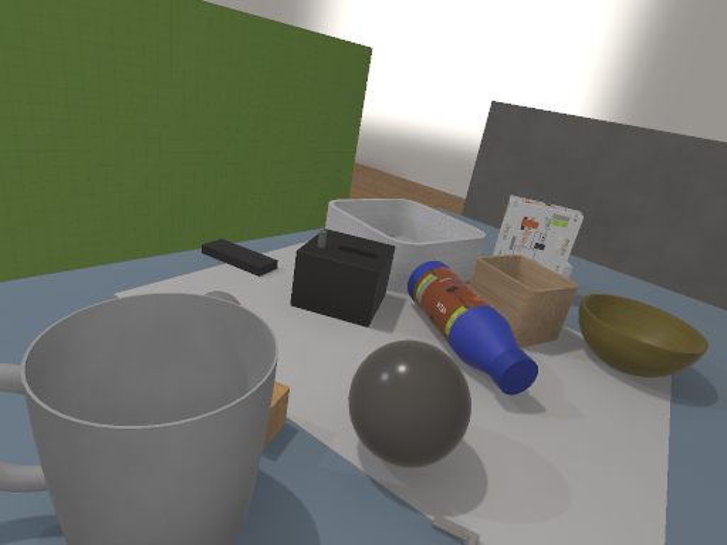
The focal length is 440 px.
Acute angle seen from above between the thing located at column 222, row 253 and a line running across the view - 28°
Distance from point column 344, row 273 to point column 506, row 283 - 6 inches
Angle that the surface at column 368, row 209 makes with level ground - 90°
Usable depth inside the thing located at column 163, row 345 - 3 inches
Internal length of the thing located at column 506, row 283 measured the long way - 3 inches
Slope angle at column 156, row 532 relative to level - 86°
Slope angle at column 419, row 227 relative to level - 90°
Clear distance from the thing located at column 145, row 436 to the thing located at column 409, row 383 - 2 inches
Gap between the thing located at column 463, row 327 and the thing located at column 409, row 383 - 2 inches
